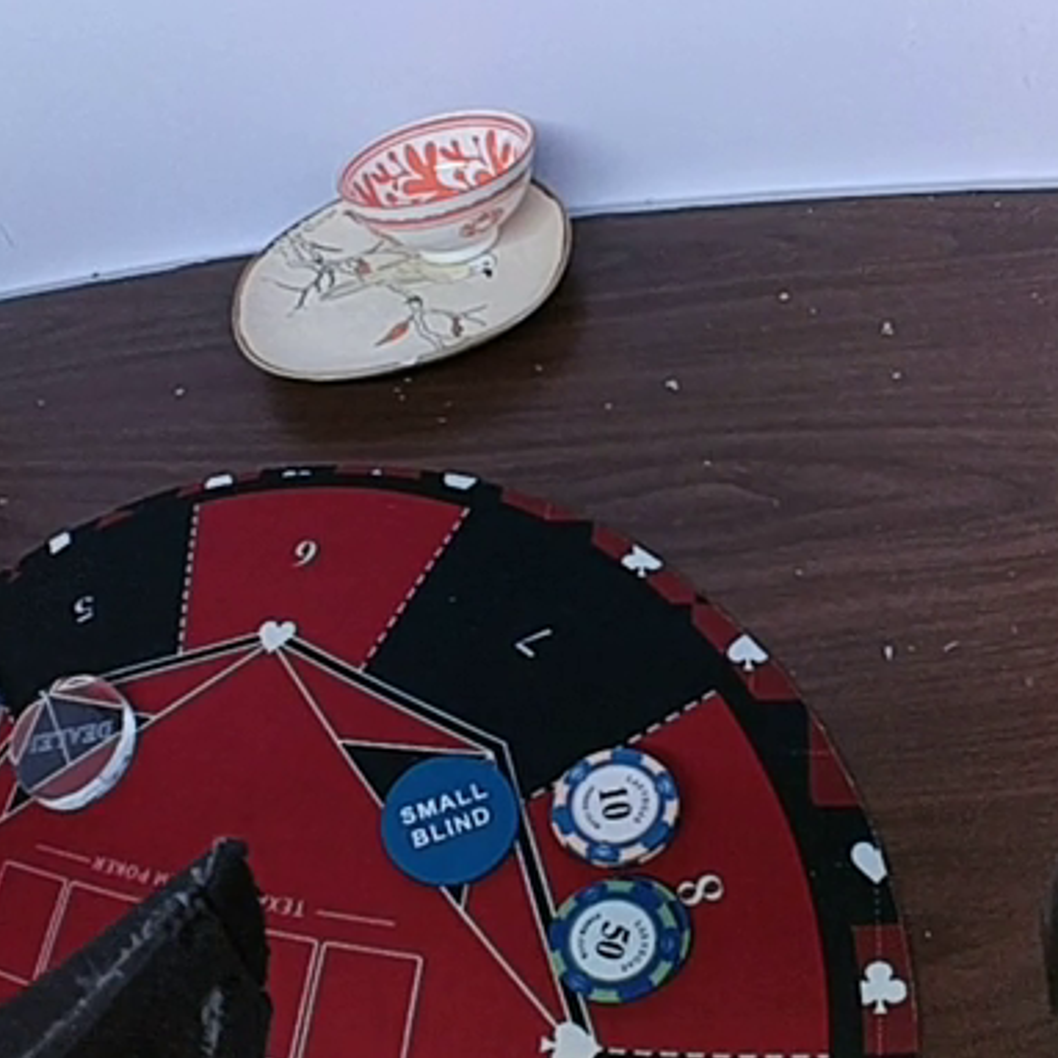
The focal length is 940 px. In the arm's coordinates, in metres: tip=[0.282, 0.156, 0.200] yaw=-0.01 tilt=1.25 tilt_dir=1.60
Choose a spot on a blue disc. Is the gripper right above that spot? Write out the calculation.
Blue disc: pixel (454, 805)
Where the gripper would land: below the picture
Gap right in the picture ≈ -0.092 m
Gap up in the picture ≈ 0.097 m
Picture right, in the arm's axes = (cos(yaw), sin(yaw)) = (cos(-0.01), sin(-0.01)) = (1.000, -0.010)
Picture up, in the arm's axes = (-sin(yaw), cos(yaw)) = (0.010, 1.000)
Move = gap right × picture right + gap up × picture up = -0.092 × (1.000, -0.010) + 0.097 × (0.010, 1.000) = (-0.091, 0.098) m
New position = tip + move = (0.282, 0.156) + (-0.091, 0.098) = (0.191, 0.254) m
Distance to move = √((-0.091)² + 0.098²) = 0.134 m
Lined up (within 0.02 m)? 0.134 ≥ 0.02, so no
